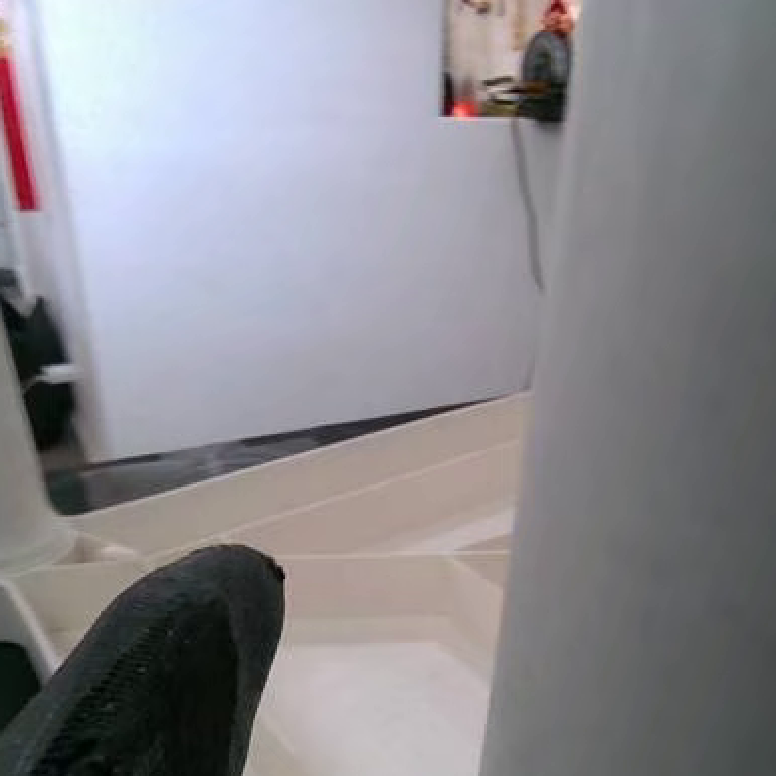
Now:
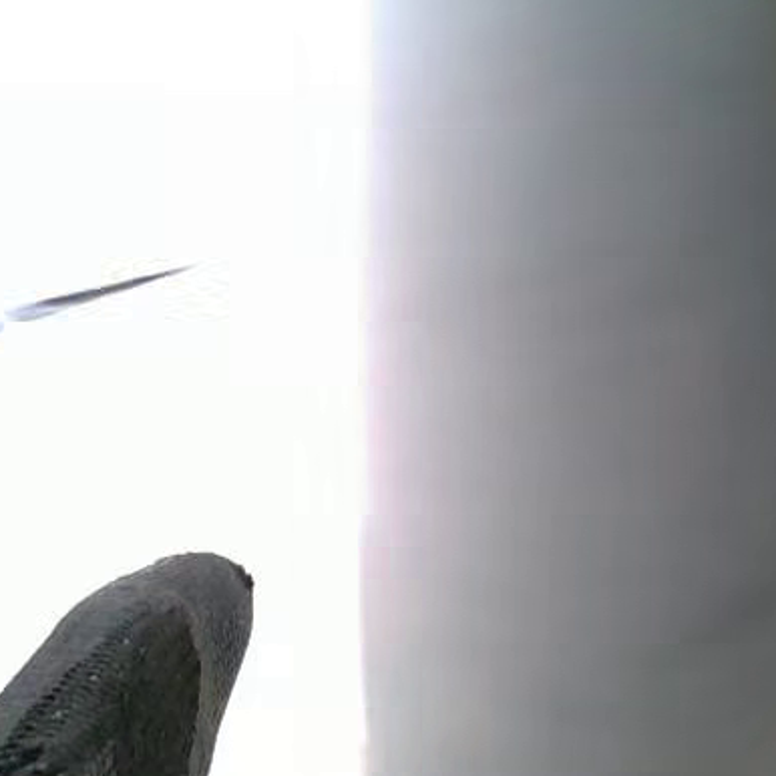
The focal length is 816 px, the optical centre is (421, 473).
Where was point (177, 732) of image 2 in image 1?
on the gripper
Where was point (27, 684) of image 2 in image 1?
on the gripper
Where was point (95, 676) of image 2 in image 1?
on the gripper
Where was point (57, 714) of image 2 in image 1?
on the gripper
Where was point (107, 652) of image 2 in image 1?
on the gripper
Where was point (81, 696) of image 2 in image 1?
on the gripper
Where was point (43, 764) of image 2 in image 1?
on the gripper
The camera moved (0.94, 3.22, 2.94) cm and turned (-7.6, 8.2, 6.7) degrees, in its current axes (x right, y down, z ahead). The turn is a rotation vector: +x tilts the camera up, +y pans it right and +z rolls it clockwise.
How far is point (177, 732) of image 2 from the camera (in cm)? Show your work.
Same point in image 1: it moves with the camera, so can't triangulate
Estimated depth ≈ 7.4 cm
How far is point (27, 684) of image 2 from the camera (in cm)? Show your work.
Same point in image 1: it moves with the camera, so can't triangulate
Estimated depth ≈ 6.4 cm
